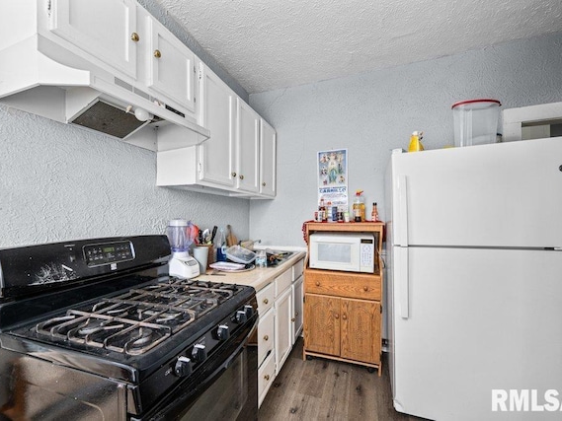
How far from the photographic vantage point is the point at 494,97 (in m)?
2.21

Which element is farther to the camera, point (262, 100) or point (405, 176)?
point (262, 100)

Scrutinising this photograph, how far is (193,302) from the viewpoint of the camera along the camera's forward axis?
1.04m

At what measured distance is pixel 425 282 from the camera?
156cm

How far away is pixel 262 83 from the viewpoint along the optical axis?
2.64 m

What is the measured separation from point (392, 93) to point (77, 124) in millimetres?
2439

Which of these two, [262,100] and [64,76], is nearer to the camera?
[64,76]

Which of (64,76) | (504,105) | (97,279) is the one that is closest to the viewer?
(64,76)

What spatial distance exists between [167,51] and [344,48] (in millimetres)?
1424

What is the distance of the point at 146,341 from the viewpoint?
707 millimetres

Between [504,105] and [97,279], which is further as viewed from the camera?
[504,105]

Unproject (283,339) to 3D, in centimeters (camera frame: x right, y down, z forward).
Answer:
(2, 98, 200)

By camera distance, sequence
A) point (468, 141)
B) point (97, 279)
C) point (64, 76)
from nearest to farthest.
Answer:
point (64, 76)
point (97, 279)
point (468, 141)

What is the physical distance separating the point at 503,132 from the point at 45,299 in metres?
3.01

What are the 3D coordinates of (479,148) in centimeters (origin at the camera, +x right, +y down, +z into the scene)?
(110, -35, 151)

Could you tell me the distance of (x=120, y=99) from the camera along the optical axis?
0.86m

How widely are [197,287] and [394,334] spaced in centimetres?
122

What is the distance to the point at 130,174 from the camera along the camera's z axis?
1.41 m

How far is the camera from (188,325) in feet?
2.71

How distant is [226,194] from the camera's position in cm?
224

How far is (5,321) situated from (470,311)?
6.71 ft

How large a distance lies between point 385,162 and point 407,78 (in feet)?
2.51

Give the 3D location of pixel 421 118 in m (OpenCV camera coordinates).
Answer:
(1.24, -0.81, 2.39)
